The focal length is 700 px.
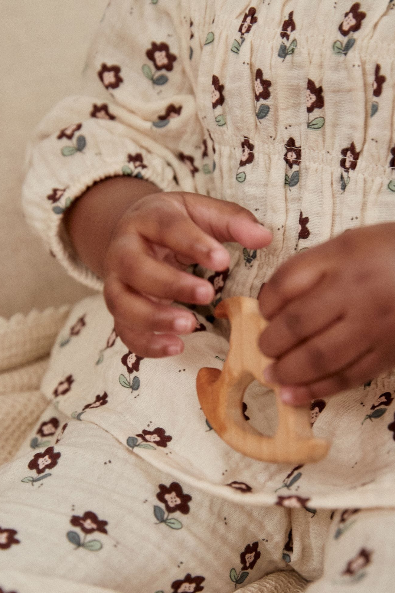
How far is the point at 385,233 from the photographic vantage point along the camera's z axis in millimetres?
437

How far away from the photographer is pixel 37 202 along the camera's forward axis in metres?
0.71

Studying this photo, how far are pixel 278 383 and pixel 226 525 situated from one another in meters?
0.17

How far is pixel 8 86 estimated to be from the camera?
2.73 ft

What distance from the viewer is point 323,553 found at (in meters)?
0.54

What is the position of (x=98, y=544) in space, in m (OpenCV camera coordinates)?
(-0.07, 0.18, 0.51)

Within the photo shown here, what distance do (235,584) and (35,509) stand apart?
0.57 ft

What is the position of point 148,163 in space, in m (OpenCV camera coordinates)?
(-0.05, -0.13, 0.71)

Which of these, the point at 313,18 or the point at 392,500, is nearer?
the point at 392,500

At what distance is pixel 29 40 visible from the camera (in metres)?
0.85

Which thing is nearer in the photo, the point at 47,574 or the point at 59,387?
the point at 47,574

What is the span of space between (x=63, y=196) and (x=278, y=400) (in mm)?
348

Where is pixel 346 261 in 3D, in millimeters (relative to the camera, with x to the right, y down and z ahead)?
(90, -21, 424)

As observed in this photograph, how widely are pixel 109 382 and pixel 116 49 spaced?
35cm

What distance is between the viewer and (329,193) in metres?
0.60

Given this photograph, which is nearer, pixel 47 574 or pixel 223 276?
pixel 47 574

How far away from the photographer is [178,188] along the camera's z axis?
731mm

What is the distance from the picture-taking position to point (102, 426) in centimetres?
59

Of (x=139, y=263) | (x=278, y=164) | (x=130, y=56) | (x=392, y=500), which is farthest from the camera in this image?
(x=130, y=56)

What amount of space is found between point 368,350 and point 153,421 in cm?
22

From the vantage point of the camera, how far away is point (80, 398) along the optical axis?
680 mm

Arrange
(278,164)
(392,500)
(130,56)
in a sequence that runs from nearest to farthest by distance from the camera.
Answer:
1. (392,500)
2. (278,164)
3. (130,56)

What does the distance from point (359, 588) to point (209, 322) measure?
0.36 metres
